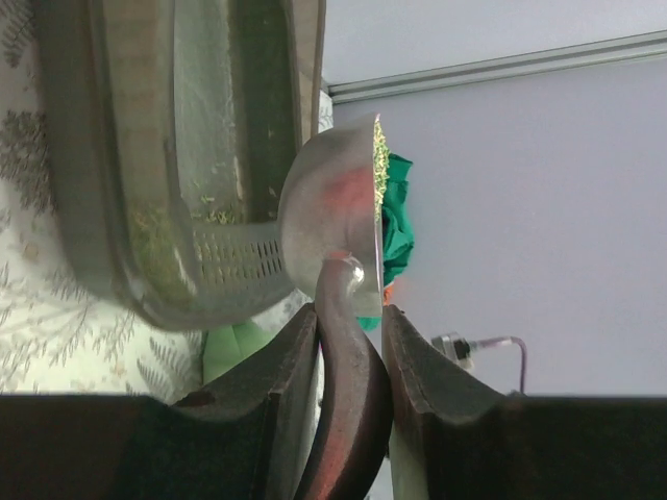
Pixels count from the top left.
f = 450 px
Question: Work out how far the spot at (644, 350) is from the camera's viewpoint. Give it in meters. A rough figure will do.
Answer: approximately 0.70 m

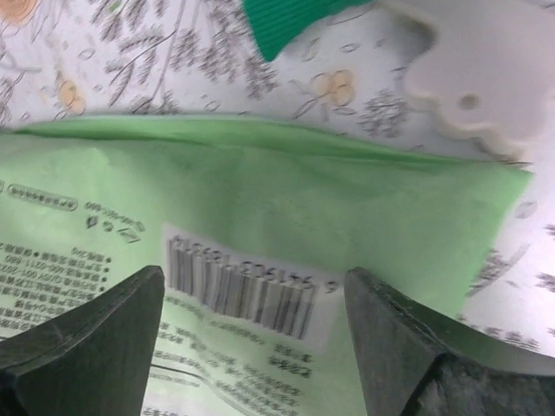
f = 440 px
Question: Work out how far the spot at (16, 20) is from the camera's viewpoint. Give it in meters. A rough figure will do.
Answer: approximately 0.23 m

